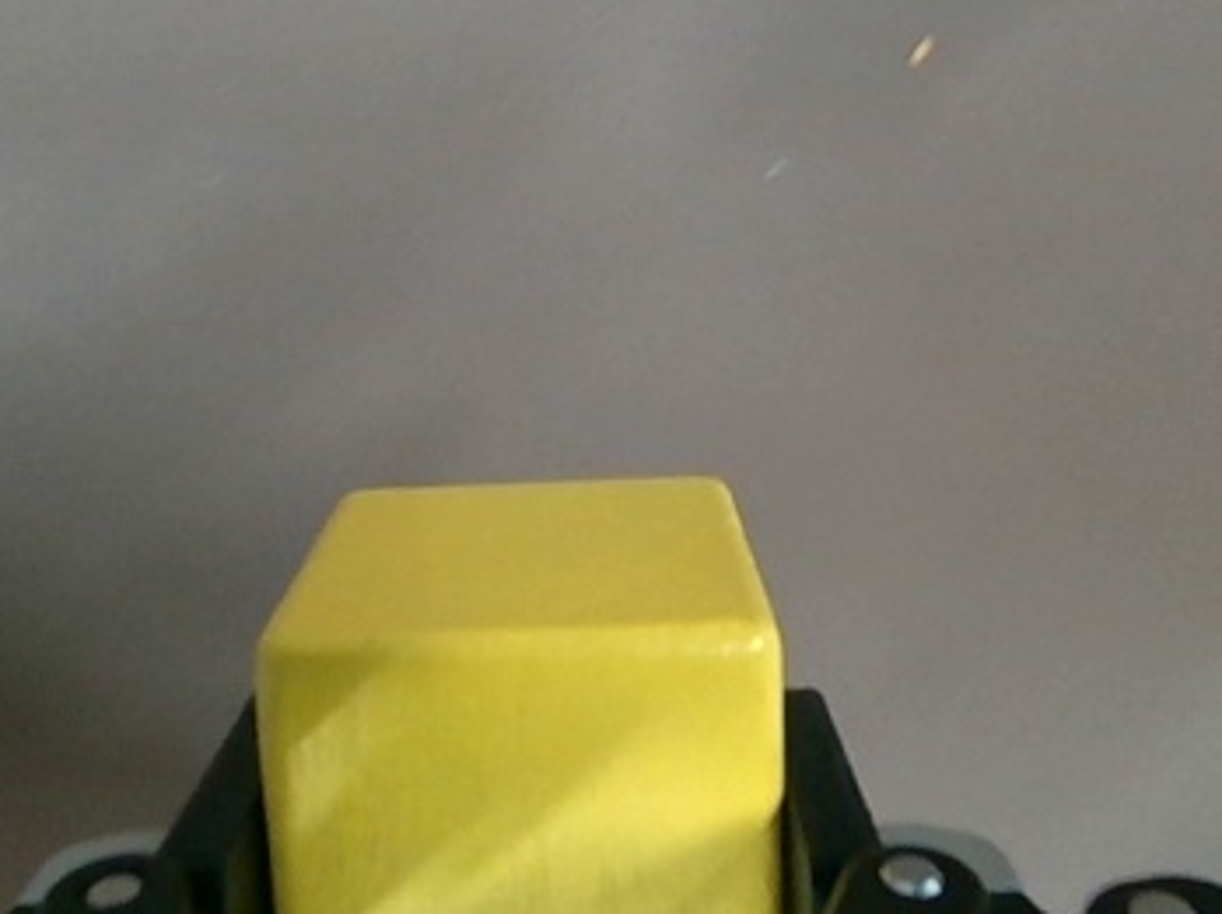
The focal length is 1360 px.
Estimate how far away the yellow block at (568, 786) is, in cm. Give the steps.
Physical span ≈ 4.8 cm
Edge pixels: (267, 786), (779, 786)
Span in pixels = 779 - 267 = 512 px
Depth = focal length × physical span / span in pixels = 1360 × 4.8 / 512 = 12.8 cm
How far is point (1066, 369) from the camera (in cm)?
36.0
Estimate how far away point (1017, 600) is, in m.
0.379
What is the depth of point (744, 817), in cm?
12.5
